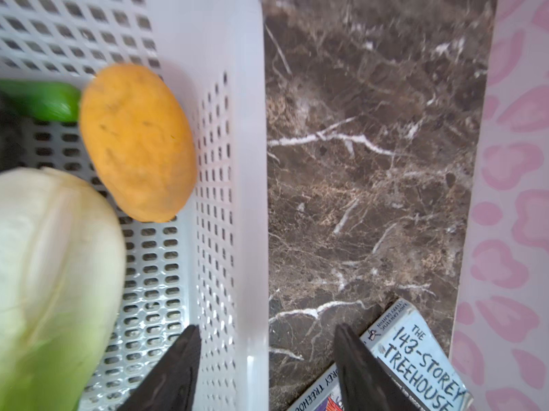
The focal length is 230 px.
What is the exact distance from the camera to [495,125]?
33.7cm

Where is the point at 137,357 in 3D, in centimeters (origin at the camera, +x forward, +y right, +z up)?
(18.8, -11.5, -11.8)

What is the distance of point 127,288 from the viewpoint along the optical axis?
7.09 inches

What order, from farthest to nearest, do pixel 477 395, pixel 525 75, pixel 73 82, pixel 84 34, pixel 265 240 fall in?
pixel 477 395 > pixel 525 75 > pixel 73 82 > pixel 84 34 > pixel 265 240

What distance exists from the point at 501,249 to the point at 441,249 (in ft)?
0.381

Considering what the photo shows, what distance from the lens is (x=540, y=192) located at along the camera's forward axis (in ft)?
0.965

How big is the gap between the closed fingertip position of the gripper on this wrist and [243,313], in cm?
1.7

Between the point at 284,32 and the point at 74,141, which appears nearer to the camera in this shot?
the point at 74,141

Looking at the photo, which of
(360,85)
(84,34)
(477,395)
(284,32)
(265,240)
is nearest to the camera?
(265,240)

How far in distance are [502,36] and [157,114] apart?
469 mm

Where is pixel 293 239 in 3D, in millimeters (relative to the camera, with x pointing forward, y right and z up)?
(226, 18, -31)

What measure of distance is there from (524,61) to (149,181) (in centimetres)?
46.5

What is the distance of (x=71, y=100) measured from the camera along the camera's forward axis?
14.8cm

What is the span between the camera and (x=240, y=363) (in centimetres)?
11.4

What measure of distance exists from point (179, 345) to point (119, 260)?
0.094 m

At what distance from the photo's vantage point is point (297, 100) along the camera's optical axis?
8.46 inches

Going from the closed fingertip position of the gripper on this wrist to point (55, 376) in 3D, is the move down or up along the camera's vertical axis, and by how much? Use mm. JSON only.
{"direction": "down", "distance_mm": 29}

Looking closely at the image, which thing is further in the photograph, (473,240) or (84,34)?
(473,240)

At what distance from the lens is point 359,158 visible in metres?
0.241

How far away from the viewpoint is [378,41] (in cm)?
23.6

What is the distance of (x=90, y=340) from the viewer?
13.0 cm

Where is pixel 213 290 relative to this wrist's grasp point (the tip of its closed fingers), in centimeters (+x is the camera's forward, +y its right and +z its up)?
(5.7, -3.6, -0.2)

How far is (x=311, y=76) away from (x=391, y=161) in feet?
0.394

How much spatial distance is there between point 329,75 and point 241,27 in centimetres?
15.2

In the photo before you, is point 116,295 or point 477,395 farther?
point 477,395

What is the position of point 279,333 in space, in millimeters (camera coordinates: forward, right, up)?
(229, 4, -119)

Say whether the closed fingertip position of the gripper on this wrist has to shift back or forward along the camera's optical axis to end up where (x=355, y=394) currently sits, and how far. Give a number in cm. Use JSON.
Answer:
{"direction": "back", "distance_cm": 1.8}
